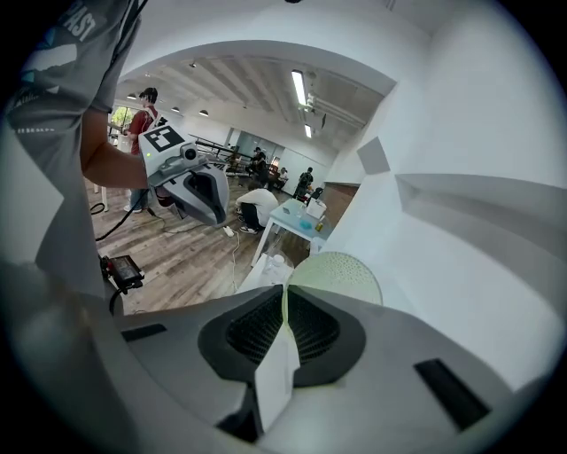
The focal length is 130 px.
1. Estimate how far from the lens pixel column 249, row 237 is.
That's 218.7 cm.
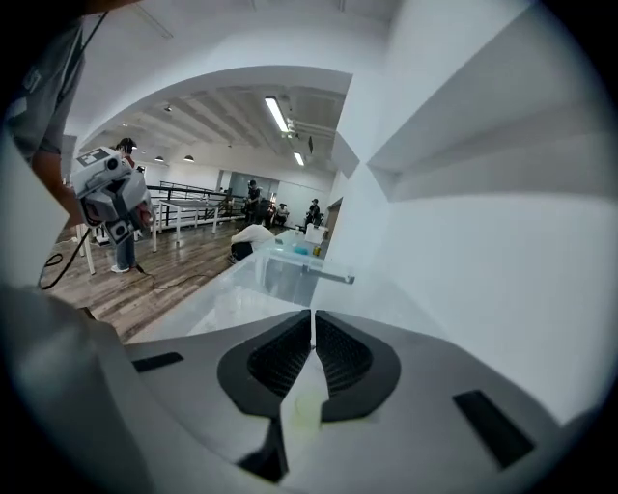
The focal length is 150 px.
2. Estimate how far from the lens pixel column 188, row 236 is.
That's 277.9 cm.
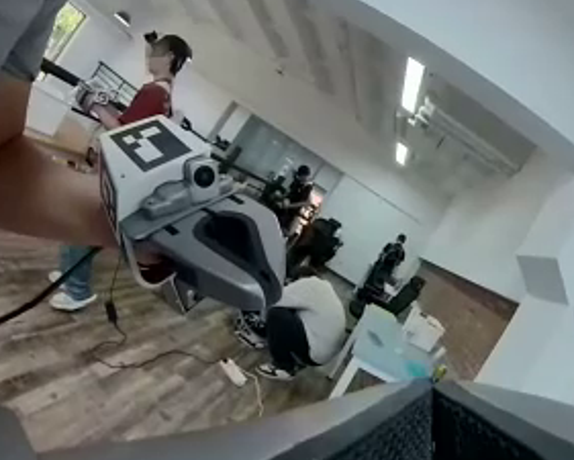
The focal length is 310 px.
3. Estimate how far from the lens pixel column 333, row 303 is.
That's 240.4 cm.
